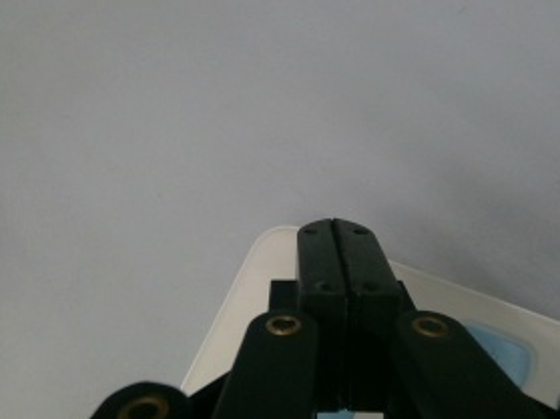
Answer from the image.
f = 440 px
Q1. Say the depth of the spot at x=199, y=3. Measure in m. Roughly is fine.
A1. 0.24

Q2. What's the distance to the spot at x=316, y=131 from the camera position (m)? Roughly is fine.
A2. 0.19

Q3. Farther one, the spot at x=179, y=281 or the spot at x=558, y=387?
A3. spot at x=179, y=281

